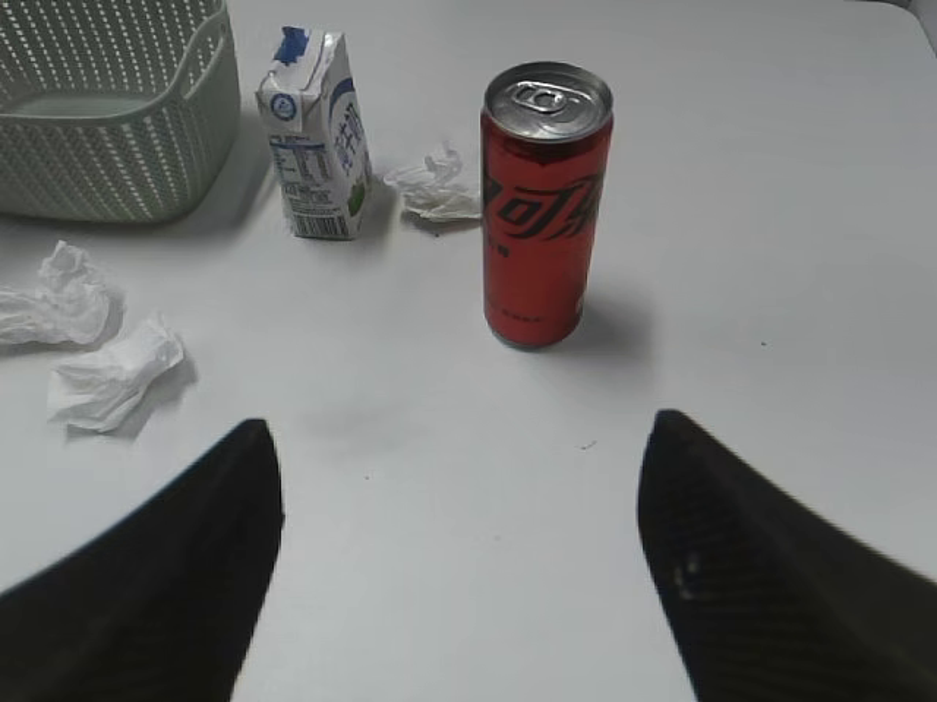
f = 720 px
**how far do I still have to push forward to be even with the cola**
approximately 8.1 inches

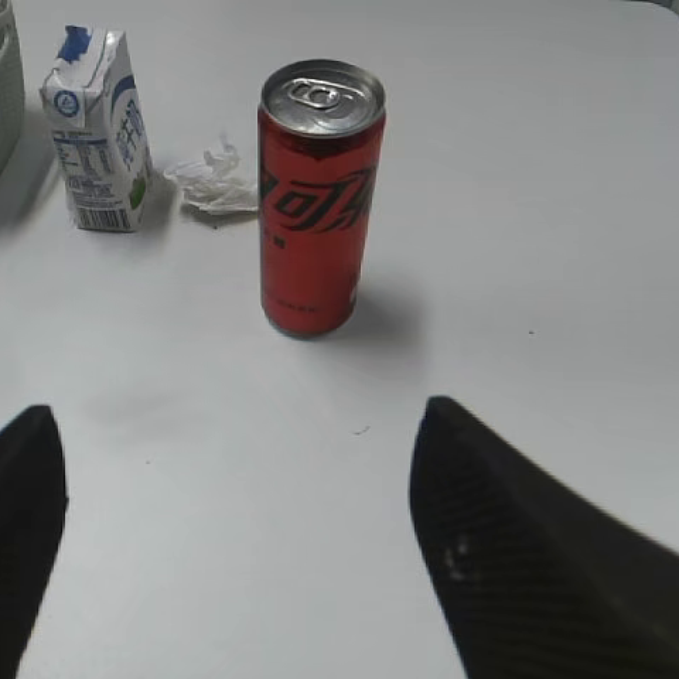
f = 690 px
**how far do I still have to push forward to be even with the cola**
approximately 8.1 inches

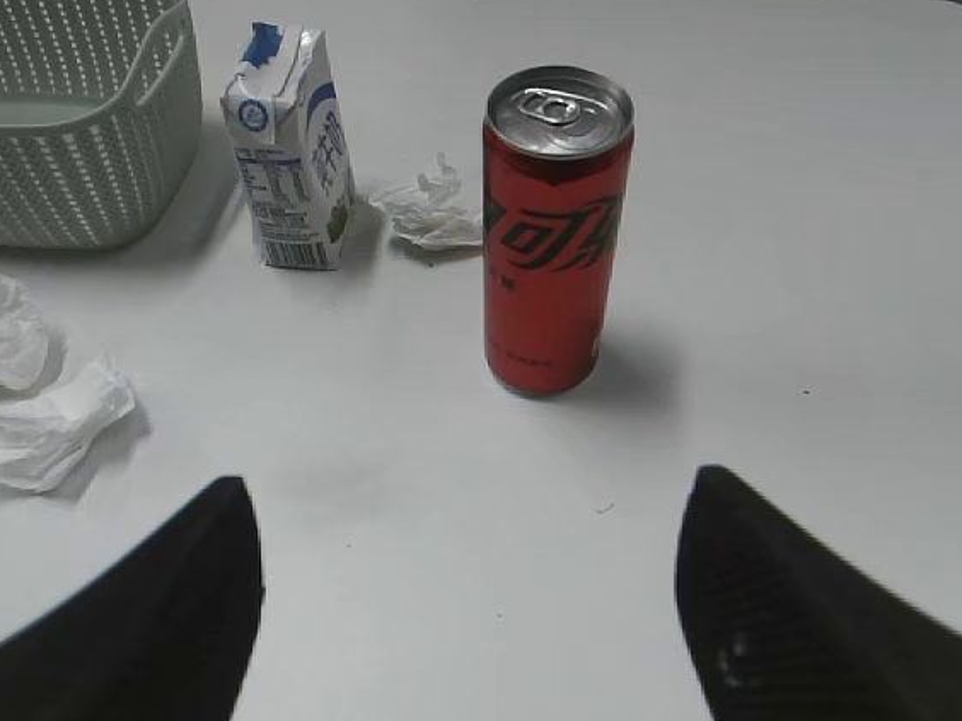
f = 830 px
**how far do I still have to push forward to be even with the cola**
approximately 8.2 inches

